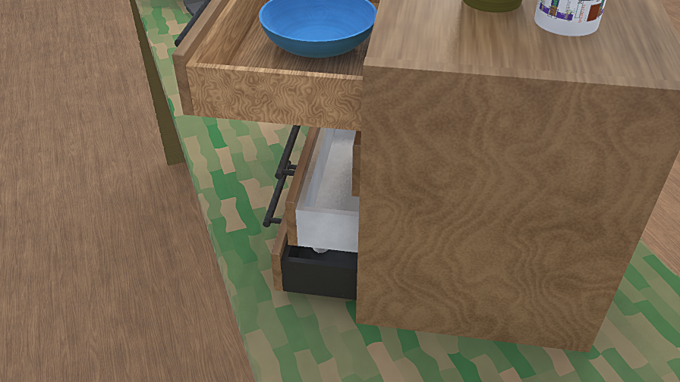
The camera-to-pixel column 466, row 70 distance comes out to 57.9 cm.
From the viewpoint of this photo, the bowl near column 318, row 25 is 83.2 cm away.
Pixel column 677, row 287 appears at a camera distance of 88.9 cm.
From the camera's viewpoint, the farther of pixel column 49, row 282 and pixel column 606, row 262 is pixel column 49, row 282.
